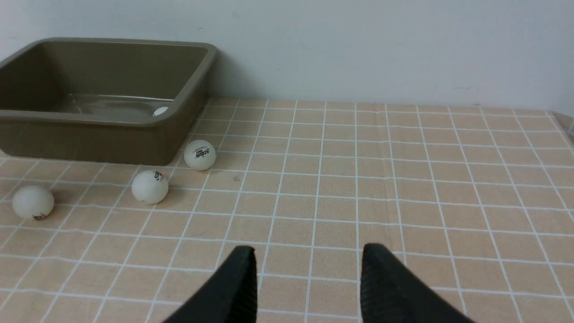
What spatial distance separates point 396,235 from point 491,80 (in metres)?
0.32

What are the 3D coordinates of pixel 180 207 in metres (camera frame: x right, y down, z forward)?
(-0.136, 0.046, 0.483)

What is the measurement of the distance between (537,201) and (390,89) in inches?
10.55

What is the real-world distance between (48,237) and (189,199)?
0.16m

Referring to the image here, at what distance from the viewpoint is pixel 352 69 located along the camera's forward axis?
0.63m

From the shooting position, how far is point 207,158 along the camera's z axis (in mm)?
514

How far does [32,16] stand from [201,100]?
29.7 cm

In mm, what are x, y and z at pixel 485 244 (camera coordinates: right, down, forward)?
(200, 80, 432)

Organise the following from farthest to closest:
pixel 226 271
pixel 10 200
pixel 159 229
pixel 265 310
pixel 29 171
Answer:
pixel 29 171 > pixel 10 200 > pixel 159 229 > pixel 265 310 > pixel 226 271

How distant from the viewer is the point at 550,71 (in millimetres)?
593

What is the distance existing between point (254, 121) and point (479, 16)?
1.139 feet

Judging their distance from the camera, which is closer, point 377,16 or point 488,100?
point 377,16

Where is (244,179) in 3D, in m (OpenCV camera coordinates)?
(-0.066, 0.014, 0.520)

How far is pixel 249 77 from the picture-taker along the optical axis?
0.66 meters

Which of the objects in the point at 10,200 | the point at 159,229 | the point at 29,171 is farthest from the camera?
the point at 29,171

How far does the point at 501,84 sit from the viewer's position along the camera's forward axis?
61.5 centimetres

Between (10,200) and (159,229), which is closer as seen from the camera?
(159,229)

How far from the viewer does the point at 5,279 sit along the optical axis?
1.344 ft

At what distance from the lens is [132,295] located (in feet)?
1.29

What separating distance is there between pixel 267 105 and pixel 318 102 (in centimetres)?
8.3

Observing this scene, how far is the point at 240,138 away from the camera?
58.9cm

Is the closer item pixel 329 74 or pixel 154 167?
pixel 154 167

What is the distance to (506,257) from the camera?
41.8 cm
